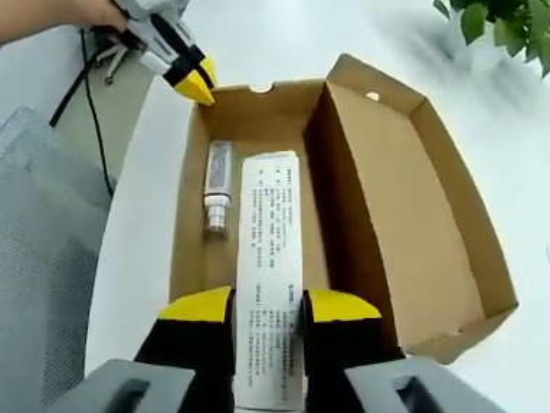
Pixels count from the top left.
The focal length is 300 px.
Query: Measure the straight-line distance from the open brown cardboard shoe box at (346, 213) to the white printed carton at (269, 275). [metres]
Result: 0.18 metres
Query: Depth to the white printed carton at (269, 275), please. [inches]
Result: 5 inches
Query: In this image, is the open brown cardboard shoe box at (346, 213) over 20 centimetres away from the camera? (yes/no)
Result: yes
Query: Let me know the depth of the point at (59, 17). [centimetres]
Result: 22 centimetres
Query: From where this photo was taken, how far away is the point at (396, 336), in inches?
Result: 7 inches
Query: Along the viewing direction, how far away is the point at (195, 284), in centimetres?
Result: 26 centimetres
